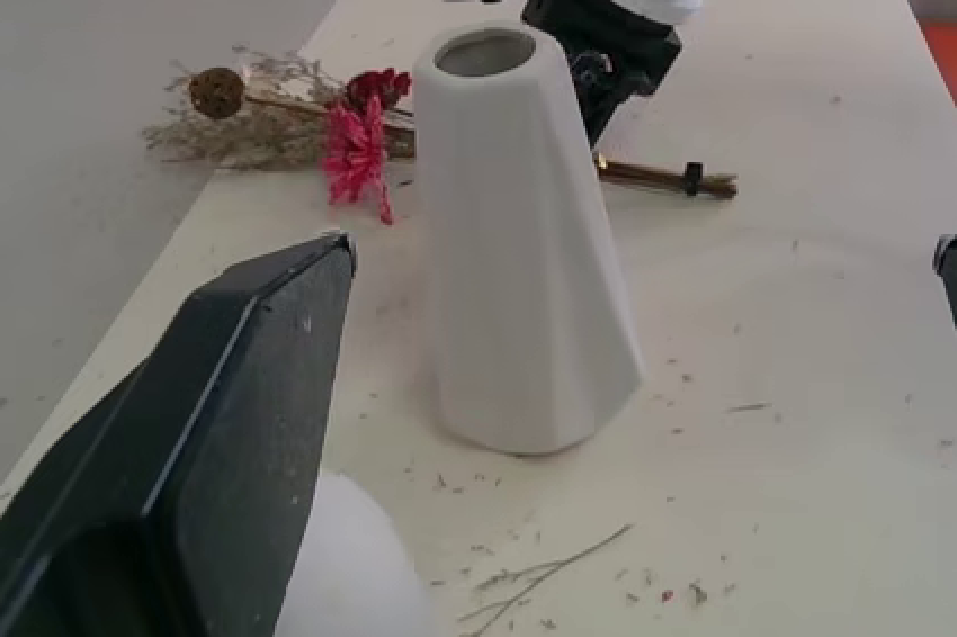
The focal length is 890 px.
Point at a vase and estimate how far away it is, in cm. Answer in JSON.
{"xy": [534, 332], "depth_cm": 27.9}
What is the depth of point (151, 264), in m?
0.419
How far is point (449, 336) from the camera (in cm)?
28.6
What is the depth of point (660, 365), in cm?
33.9
